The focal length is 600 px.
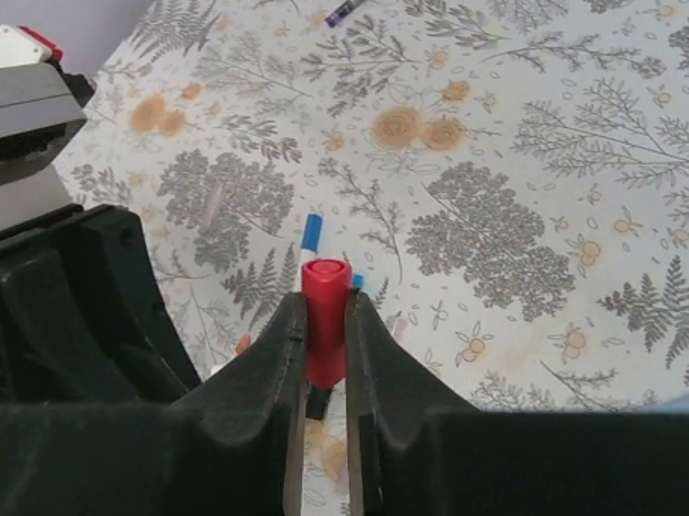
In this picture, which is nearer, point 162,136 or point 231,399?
point 231,399

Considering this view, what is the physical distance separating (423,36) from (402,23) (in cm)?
2.8

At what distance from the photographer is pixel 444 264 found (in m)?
0.419

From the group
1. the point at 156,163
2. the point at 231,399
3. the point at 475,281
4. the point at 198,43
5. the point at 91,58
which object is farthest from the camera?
the point at 91,58

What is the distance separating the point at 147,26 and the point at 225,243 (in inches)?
12.52

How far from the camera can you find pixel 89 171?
609mm

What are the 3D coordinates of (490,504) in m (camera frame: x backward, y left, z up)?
(-0.033, -0.008, -0.013)

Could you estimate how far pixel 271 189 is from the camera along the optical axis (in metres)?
0.504

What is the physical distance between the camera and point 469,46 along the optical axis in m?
0.472

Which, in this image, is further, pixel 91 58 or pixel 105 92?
pixel 91 58

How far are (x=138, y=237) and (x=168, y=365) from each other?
0.053 m

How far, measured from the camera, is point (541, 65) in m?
0.440

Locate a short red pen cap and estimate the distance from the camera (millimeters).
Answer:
[327, 297], 144 millimeters

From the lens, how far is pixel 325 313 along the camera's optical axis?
14.6 cm

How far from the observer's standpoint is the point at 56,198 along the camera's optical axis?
22.8 cm

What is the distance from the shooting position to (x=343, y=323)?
150mm

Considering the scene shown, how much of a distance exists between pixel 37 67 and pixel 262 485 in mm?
181

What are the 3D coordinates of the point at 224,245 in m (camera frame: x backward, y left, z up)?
(-0.503, 0.102, 0.011)
